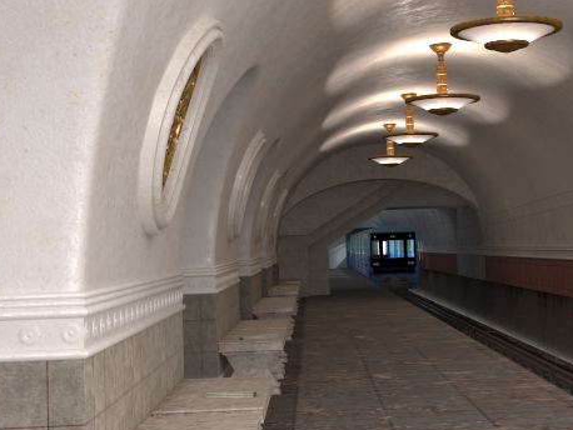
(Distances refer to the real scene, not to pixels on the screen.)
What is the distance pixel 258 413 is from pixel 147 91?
72.4 inches

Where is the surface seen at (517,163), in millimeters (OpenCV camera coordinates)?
(4555, -1023, 21627)

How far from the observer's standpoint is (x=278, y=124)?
535 inches

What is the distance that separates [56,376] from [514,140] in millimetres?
16820

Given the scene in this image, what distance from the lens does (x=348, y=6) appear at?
10.3 metres

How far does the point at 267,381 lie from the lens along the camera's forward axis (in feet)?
24.0

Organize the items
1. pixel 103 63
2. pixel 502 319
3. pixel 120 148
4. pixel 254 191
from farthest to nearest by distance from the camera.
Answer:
pixel 502 319
pixel 254 191
pixel 120 148
pixel 103 63

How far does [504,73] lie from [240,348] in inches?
291

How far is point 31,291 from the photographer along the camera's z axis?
176 inches

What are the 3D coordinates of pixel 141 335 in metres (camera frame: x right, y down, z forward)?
(-0.75, 0.63, 5.93)

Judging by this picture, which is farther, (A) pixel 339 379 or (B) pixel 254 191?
(B) pixel 254 191

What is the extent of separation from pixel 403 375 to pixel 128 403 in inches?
255

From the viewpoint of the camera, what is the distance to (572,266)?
19.7m

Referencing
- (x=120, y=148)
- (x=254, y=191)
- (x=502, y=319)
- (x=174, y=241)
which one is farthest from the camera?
(x=502, y=319)

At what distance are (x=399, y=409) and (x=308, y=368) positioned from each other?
350 cm

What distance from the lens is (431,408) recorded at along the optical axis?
922 centimetres

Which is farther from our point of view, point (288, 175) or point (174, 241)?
point (288, 175)

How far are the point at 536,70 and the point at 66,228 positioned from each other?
11608mm

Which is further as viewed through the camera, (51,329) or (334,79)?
(334,79)

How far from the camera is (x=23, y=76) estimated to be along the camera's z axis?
4348mm

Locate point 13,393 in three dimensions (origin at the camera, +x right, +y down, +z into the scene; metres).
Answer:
(-1.06, 0.69, 4.44)

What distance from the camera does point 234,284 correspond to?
12767mm

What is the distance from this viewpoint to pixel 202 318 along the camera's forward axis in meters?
10.4
